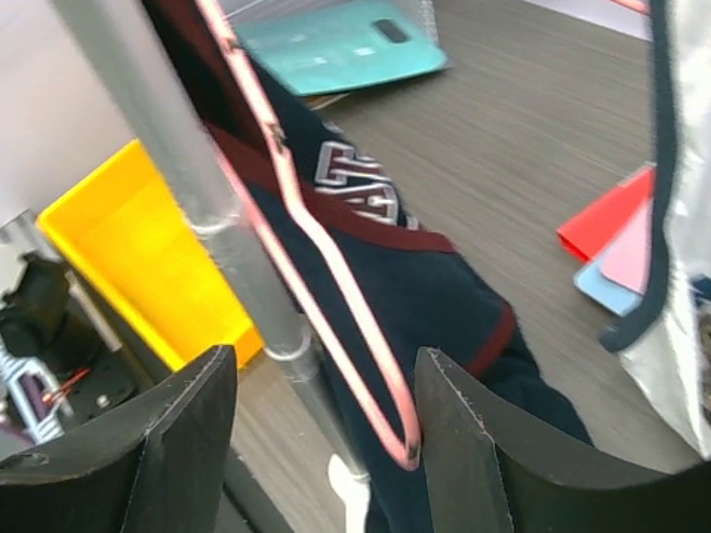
What's the distance to pixel (522, 261) from the camera position? Tell me briefly. 59.9 centimetres.
Find the distance between pixel (40, 320) and the camera. Answer in a sentence. The depth is 54.1 centimetres.
Looking from the camera, how much further away is pixel (369, 21) than pixel (168, 489)? Answer in a sentence. My estimate is 79.8 centimetres.
Please compute the straight-line distance between pixel (40, 320) and pixel (369, 21). Answer in a sentence. That's roughly 63.0 centimetres.
